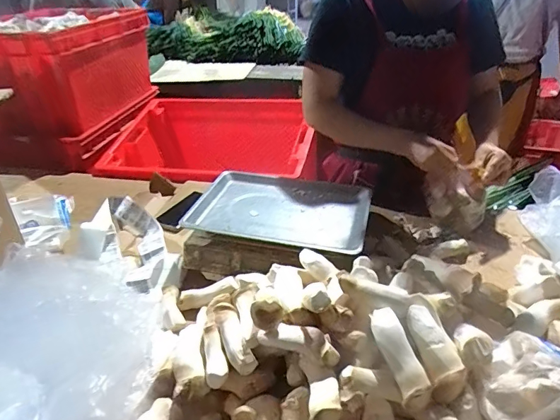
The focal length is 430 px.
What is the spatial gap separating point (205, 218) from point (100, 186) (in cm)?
54.3

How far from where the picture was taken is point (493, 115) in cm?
103.7

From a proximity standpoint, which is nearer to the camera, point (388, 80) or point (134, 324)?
point (134, 324)

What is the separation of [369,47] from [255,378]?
2.393 feet

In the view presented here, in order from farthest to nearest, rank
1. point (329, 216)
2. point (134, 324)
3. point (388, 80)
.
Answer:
point (388, 80)
point (329, 216)
point (134, 324)

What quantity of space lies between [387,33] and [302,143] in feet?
1.261

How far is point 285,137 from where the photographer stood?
1662 millimetres

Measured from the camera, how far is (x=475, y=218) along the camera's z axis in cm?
91.8

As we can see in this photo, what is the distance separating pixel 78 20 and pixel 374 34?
923 mm

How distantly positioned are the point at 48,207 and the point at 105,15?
74.1cm

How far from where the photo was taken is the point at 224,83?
2.384 meters

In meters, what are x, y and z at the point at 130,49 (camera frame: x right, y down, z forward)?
(-0.520, -0.559, 1.479)

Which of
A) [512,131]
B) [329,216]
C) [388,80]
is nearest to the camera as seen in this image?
[329,216]

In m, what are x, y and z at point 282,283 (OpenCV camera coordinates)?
(0.004, 0.115, 0.665)

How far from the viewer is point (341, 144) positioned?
1.081 metres

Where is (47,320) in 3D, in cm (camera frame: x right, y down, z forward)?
(-26.3, 12.5, 48.2)

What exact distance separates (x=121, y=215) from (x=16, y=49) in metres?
0.528

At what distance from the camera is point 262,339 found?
1.837 feet

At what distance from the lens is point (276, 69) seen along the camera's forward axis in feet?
8.128

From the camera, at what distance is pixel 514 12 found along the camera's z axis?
1.763m

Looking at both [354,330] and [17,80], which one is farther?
[17,80]

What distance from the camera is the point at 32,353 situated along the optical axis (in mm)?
501

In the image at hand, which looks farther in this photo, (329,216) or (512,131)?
(512,131)
